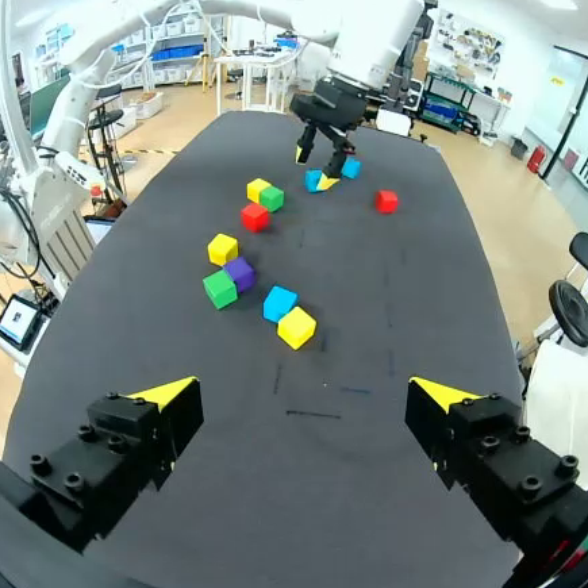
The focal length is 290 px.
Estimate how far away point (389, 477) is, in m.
0.240
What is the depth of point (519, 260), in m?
1.740
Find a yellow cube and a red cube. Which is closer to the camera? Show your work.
Yellow cube: pixel (298, 326), depth ≈ 30.7 cm
Red cube: pixel (384, 198), depth ≈ 48.8 cm
Depths: 30.7 < 48.8
Closer to the camera: yellow cube
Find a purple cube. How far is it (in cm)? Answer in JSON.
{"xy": [238, 268], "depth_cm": 34.4}
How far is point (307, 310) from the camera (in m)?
0.358
